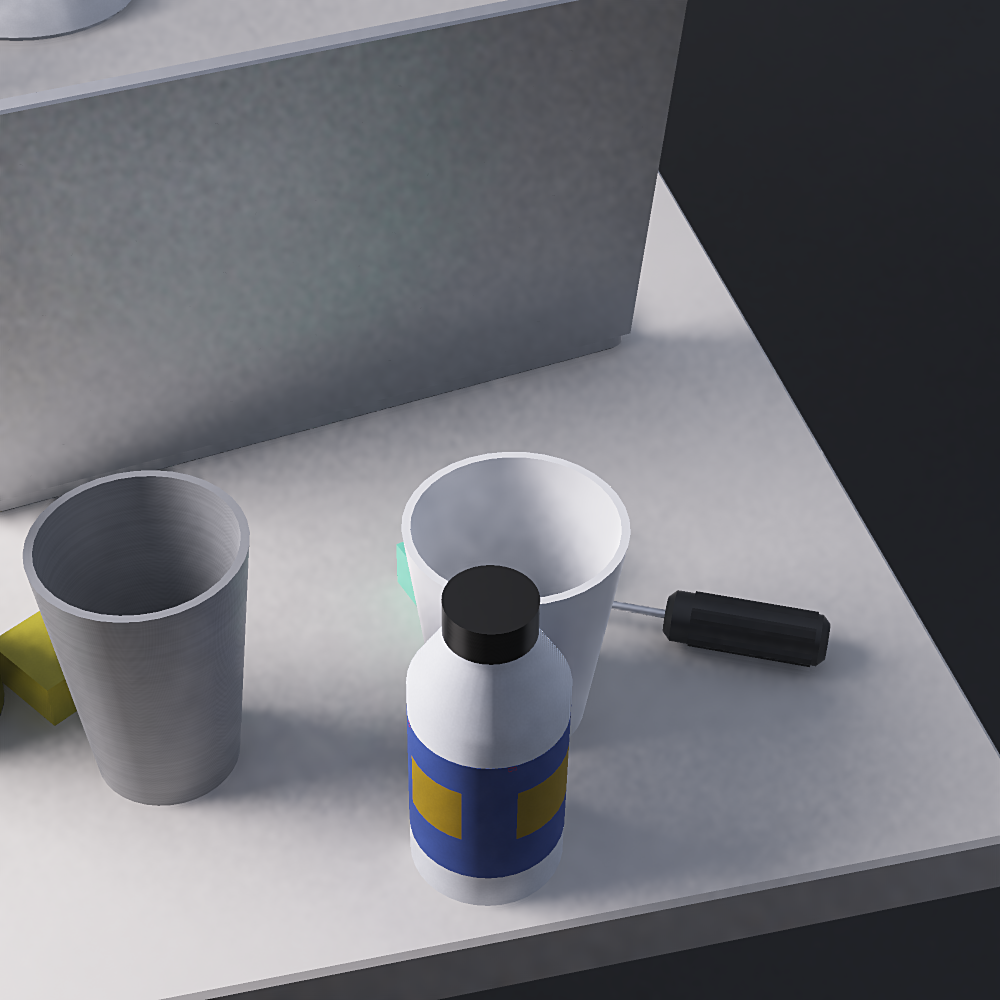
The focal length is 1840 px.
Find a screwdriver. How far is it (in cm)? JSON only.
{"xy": [741, 627], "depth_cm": 69.0}
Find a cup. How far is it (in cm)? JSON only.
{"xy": [155, 663], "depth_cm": 58.7}
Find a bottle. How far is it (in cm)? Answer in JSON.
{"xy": [488, 742], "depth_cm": 56.1}
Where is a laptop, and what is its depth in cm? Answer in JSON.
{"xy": [320, 230], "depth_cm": 71.9}
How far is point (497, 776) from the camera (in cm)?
57.2
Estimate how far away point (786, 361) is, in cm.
225.2
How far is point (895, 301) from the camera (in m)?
2.351
